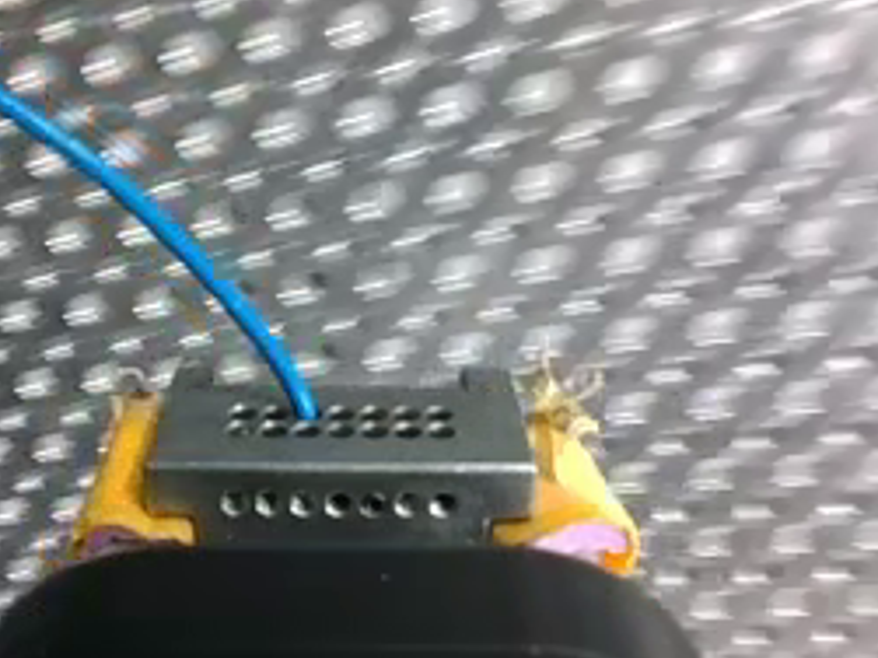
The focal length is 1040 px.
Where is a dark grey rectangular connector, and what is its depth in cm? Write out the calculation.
Position in the image: (407, 470)
Edges: (152, 456), (530, 460)
Size in pixels = √((530 - 152)² + (460 - 456)²) = 378 px
Real size ≈ 4.3 cm
Distance from the camera = focal length × real size / size in pixels = 1040 × 4.3 / 378 = 11.8 cm
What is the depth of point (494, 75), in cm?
23.7
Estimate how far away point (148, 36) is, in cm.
24.7
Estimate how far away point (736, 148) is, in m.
0.23
